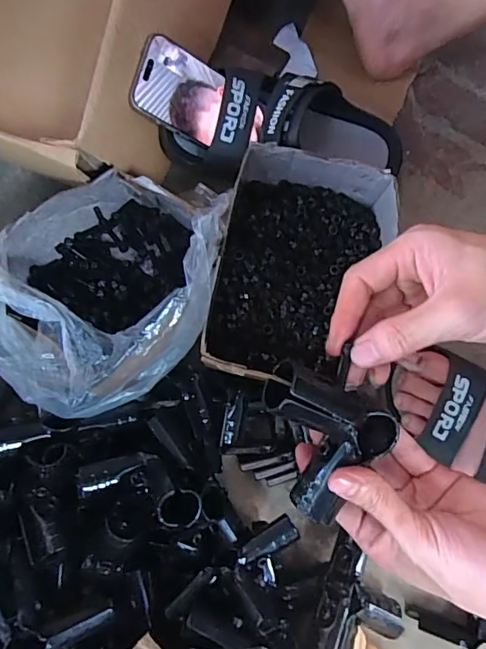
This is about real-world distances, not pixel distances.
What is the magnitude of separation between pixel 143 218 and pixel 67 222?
8.2cm

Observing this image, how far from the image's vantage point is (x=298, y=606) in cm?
42.6

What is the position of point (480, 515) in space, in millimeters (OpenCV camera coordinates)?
(140, 113, 282)

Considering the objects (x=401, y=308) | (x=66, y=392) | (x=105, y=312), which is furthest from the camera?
(x=105, y=312)

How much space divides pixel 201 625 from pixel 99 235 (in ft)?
1.25

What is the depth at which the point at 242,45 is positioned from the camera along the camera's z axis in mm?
532

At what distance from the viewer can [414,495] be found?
310 millimetres

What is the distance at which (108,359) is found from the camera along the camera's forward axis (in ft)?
1.18

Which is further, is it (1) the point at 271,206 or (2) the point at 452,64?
(2) the point at 452,64

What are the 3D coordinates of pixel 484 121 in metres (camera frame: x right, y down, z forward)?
(0.278, -0.234, 0.553)

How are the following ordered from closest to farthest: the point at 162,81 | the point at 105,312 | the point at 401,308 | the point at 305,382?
the point at 305,382 → the point at 401,308 → the point at 162,81 → the point at 105,312

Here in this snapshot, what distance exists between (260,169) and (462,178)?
23.6cm

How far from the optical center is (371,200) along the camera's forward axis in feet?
1.56

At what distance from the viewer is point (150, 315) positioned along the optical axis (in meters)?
0.36

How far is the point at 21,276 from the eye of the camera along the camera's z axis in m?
0.47

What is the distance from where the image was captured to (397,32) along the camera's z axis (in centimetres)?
49.6

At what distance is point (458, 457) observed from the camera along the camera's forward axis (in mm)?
442

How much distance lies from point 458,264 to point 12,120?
0.46 metres

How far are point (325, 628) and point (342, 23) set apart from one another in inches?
24.61

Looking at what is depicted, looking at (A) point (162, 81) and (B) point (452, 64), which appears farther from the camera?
(B) point (452, 64)

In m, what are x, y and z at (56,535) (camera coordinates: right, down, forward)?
(-0.149, 0.168, 0.370)

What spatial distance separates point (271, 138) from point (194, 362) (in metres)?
0.22

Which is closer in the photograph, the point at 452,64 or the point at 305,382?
the point at 305,382
